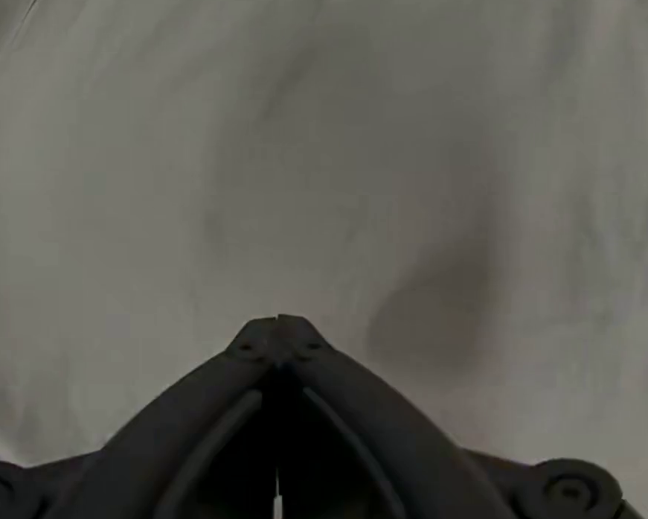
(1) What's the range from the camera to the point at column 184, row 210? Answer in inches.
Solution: Maybe 6.7 in.
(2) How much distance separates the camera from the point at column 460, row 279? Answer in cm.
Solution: Somewhere near 13.8 cm.
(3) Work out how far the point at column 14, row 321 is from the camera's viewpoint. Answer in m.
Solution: 0.193 m, roughly.
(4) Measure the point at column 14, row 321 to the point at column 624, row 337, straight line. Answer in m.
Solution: They're about 0.275 m apart.
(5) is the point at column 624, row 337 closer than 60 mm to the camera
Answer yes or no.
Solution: no
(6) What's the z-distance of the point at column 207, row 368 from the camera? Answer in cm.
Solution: 8.8 cm from the camera.
